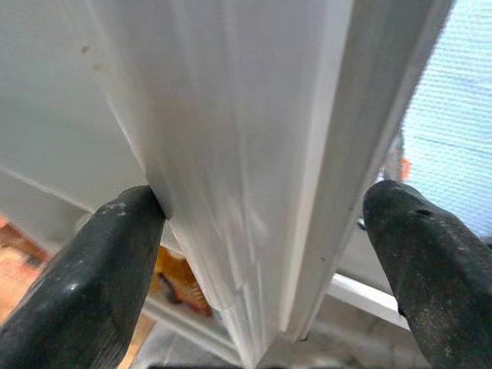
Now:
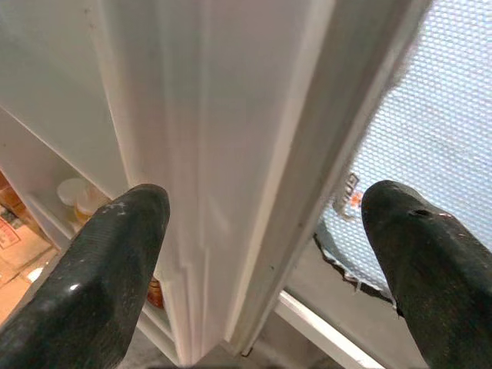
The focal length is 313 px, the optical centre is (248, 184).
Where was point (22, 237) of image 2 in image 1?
hidden
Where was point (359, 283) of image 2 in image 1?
hidden
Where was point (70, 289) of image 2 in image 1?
on the gripper
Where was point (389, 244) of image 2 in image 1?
on the gripper
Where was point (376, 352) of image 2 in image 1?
hidden
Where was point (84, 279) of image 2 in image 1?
on the gripper
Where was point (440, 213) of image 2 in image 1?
on the gripper
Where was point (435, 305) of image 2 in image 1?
on the gripper
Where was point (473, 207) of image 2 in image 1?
out of view
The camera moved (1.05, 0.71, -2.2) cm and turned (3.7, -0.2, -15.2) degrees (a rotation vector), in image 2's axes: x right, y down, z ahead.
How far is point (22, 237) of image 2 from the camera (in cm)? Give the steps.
In image 1: hidden, so can't triangulate
Estimated depth: about 86.3 cm
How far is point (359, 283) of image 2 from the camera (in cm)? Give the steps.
In image 1: hidden, so can't triangulate
Estimated depth: about 41.4 cm
